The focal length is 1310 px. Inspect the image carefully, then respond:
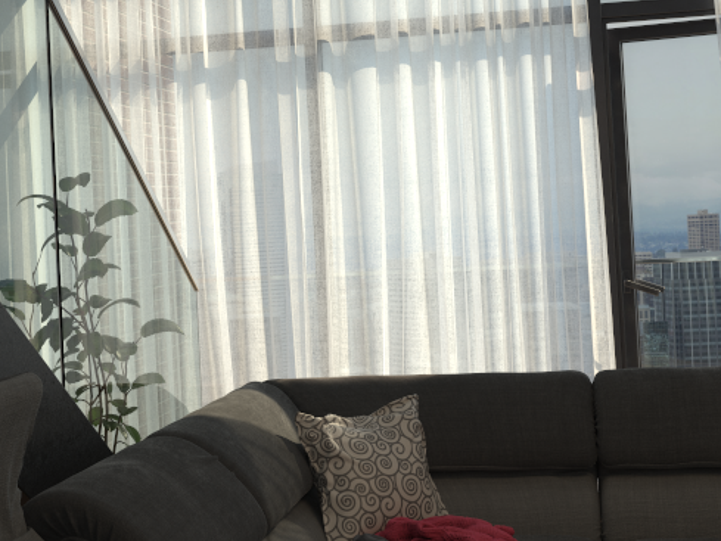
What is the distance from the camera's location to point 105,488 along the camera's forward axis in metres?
2.42

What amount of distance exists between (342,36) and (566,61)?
91cm

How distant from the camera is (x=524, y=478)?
11.8ft

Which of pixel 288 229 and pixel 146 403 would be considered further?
pixel 288 229

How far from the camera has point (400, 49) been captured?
17.6ft

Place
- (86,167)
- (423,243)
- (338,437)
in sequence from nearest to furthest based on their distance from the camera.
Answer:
1. (86,167)
2. (338,437)
3. (423,243)

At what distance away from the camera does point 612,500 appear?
11.4 ft

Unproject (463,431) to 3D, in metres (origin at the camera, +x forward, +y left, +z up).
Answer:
(3.60, -0.28, -0.43)

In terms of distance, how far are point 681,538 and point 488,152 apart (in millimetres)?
2330

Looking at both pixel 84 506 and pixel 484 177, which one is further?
pixel 484 177

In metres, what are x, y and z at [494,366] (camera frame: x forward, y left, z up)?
(5.34, -0.54, -0.38)

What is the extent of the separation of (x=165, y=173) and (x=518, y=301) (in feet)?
5.02

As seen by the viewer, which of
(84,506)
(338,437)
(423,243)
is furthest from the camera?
(423,243)

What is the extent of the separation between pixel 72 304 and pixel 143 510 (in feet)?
2.30

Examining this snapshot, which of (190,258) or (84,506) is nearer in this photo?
(84,506)

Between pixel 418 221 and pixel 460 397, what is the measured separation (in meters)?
1.77

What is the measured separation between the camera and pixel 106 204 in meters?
3.19

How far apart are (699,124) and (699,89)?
0.48 feet

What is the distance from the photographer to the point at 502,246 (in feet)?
17.0

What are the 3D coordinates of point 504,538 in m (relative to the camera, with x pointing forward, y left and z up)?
(3.14, -0.34, -0.63)

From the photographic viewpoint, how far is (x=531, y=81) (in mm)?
5287

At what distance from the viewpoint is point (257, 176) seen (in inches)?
210

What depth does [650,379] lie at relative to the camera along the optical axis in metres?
3.64
